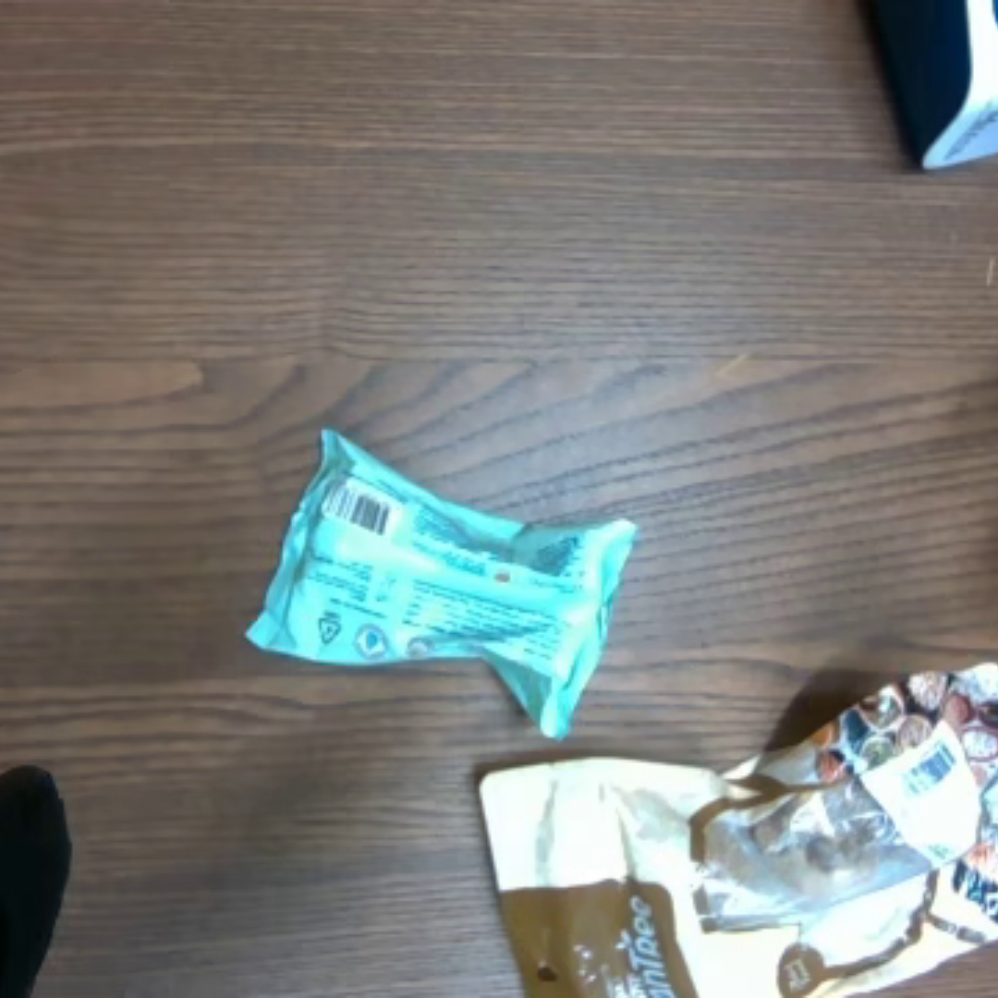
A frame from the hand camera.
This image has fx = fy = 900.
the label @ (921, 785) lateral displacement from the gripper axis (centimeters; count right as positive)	16
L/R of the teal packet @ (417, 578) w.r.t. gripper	left
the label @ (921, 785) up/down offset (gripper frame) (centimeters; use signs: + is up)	-19
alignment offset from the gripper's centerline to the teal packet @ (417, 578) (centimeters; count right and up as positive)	(-4, -10)
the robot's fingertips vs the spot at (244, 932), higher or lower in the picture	higher
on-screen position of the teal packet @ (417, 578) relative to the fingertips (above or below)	above
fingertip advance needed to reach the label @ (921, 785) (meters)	0.20
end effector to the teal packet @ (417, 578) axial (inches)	8
